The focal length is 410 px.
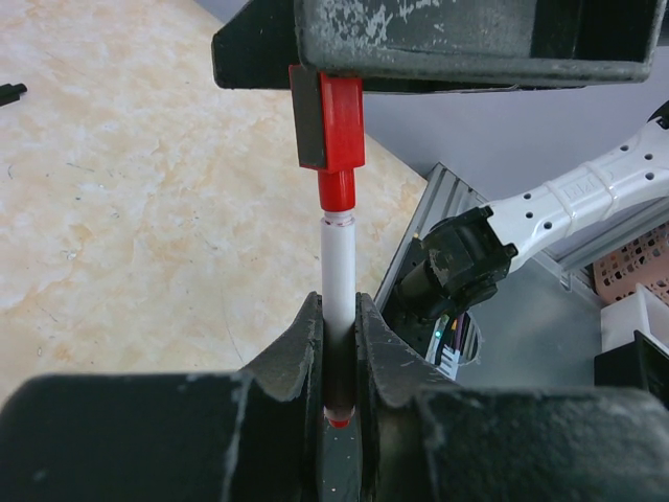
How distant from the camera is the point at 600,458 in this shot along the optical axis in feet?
0.10

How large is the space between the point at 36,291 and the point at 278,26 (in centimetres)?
32.9

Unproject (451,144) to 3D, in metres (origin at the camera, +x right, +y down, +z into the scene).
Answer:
(0.190, -0.182, 0.694)

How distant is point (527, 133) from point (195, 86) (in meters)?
0.50

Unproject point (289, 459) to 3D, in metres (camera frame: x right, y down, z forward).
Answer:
(-0.008, 0.031, 0.060)

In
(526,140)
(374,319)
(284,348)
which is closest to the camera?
(284,348)

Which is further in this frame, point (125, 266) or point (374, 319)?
point (125, 266)

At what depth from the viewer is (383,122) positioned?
2.329 feet

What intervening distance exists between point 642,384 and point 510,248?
309 millimetres

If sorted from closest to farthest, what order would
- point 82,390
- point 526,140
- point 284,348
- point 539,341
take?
point 82,390
point 284,348
point 539,341
point 526,140

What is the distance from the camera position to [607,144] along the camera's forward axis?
0.60 metres

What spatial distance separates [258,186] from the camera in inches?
19.61

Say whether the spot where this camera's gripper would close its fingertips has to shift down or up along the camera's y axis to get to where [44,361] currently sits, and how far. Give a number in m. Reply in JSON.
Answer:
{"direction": "down", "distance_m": 0.063}

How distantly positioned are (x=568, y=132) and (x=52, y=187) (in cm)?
66.8

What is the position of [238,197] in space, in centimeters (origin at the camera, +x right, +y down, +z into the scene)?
(-11.8, -6.3, 47.6)

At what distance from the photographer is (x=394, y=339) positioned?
0.327 ft

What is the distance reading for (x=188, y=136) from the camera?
0.49 m

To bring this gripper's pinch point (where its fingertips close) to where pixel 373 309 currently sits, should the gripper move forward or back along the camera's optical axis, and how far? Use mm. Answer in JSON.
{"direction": "back", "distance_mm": 23}

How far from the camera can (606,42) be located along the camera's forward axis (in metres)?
0.09

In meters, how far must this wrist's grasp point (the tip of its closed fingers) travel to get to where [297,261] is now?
0.32

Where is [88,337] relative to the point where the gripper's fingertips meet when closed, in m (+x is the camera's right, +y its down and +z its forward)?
(-0.204, 0.050, 0.177)

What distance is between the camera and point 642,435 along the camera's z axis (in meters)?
0.03

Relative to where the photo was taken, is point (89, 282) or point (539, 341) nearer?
point (89, 282)

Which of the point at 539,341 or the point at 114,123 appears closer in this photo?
the point at 114,123

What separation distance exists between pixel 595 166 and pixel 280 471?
0.44 m

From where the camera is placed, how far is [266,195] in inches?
19.59

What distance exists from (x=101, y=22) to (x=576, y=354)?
2.655 ft
